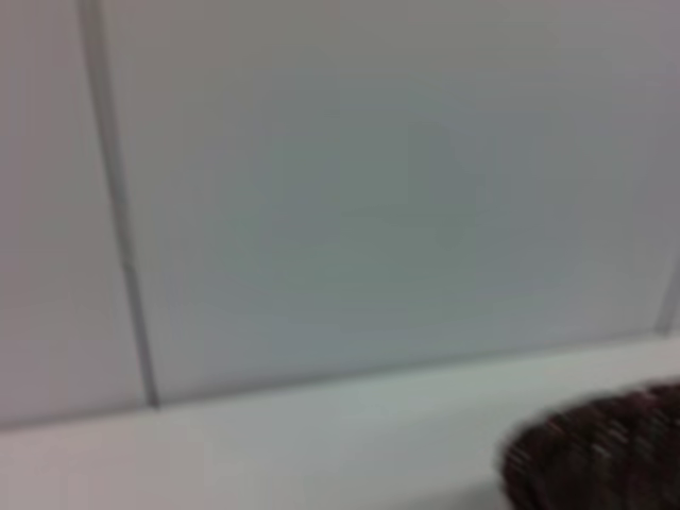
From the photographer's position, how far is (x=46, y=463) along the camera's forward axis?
459 mm

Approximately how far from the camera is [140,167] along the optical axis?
401 mm

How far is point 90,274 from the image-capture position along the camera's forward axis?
42.5cm

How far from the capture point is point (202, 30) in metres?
0.373

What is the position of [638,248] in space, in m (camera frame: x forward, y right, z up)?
(0.543, 0.253, 0.008)

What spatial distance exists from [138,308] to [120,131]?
0.419 ft

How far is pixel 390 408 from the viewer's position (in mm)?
523

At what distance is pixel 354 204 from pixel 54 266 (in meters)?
0.203

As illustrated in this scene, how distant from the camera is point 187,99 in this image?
390mm

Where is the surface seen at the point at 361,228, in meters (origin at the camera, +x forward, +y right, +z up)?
(0.475, 0.021, 0.021)

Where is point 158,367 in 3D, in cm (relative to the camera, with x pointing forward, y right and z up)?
(48.6, -13.0, -8.2)

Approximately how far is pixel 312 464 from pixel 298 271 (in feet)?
0.466

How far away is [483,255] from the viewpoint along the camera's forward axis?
1.694 feet

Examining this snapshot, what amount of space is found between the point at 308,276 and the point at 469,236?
0.423 feet

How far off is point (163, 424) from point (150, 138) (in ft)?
0.734

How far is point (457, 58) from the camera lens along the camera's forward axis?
16.96 inches

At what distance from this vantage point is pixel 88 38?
1.181ft

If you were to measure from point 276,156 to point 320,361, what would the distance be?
0.625ft
